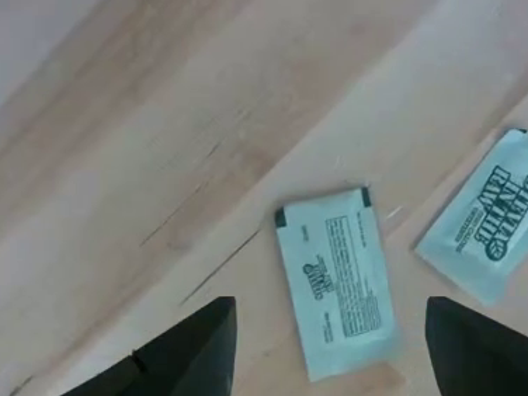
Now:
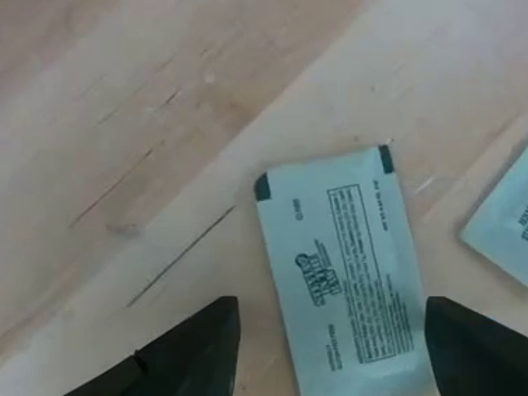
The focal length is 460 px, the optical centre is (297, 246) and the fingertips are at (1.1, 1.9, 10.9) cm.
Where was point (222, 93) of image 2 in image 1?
[250, 146]
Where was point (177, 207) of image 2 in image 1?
[219, 231]
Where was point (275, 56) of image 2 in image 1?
[290, 118]
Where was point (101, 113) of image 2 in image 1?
[163, 159]
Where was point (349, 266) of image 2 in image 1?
[340, 272]
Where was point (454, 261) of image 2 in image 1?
[410, 267]
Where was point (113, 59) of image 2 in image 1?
[169, 119]
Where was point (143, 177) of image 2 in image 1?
[193, 209]
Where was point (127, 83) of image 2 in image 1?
[181, 137]
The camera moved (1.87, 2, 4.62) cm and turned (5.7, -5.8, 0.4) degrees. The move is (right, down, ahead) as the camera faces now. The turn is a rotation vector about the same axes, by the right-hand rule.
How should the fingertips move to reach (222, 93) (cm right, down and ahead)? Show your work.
Same point in image 1: (250, 146)
Lens distortion: small
With the camera's turn undone = (250, 146) rotated by (-5.7, 5.8, -0.4) degrees = (297, 194)
Shift in y = 194 - 93 = 101 px
Pixels from centre = 194 - 246 = -52 px
Depth = (focal length * move down - pixels from centre * move ahead) / shift = (460 * 2 - (-52) * 4.62) / 101 = (920 - (-240.24)) / 101 = 1160.24 / 101 = 11.5 cm
Right of the camera = (x - centre x) * depth / focal length = (222 - 297) * 11.5 / 460 = -1.9 cm
Down from the camera = (y - centre y) * depth / focal length = (93 - 246) * 11.5 / 460 = -3.8 cm
Offset = (right, down, depth) - fingertips = (-1.9, -3.8, 11.5) - (1.1, 1.9, 10.9) = (-3.0, -5.7, 0.6) cm
If I closed now, would that point be between the fingertips? no
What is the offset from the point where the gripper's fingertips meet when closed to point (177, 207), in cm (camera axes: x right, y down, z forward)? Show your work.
Same point in image 1: (219, 231)
Lens distortion: small
With the camera's turn undone = (219, 231) rotated by (-5.7, 5.8, -0.4) degrees = (266, 277)
Shift in x = 266 - 177 = 89 px
Pixels from centre = 266 - 297 = -31 px
Depth = (focal length * move right - pixels from centre * move ahead) / shift = (460 * 1.87 - (-31) * 4.62) / 89 = (860.2 - (-143.22)) / 89 = 1003.42 / 89 = 11.3 cm
Right of the camera = (x - centre x) * depth / focal length = (177 - 297) * 11.3 / 460 = -2.9 cm
Down from the camera = (y - centre y) * depth / focal length = (207 - 246) * 11.3 / 460 = -1.0 cm
Offset = (right, down, depth) - fingertips = (-2.9, -1.0, 11.3) - (1.1, 1.9, 10.9) = (-4.0, -2.9, 0.4) cm
If I closed now, would that point be between the fingertips? no
